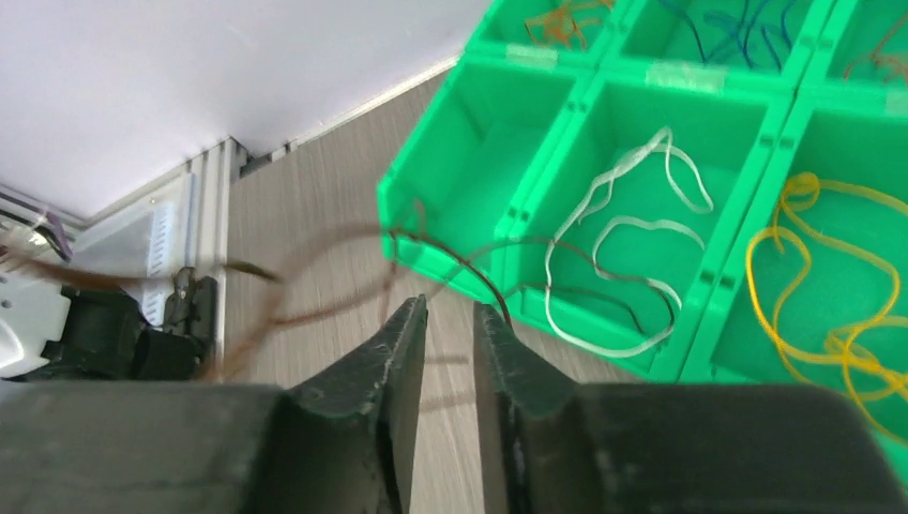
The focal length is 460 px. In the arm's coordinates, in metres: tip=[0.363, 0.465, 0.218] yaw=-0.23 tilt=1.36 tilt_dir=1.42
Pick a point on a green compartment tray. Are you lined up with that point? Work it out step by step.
Green compartment tray: at (843, 141)
Spot straight below the gripper: (556, 407)
Offset right in the image ~ 0.188 m
Offset up in the image ~ 0.126 m
Image right, in the arm's axes = (cos(yaw), sin(yaw)) = (cos(-0.23), sin(-0.23)) = (0.974, -0.228)
Image up, in the arm's axes = (-sin(yaw), cos(yaw)) = (0.228, 0.974)
Move = offset right * image right + offset up * image up = 0.188 * (0.974, -0.228) + 0.126 * (0.228, 0.974) = (0.212, 0.080) m
New position = tip + move = (0.363, 0.465) + (0.212, 0.080) = (0.575, 0.545) m
Length of the move = sqrt(0.212**2 + 0.080**2) = 0.227 m
Lined up (within 0.02 m)? 0.227 >= 0.02, so no
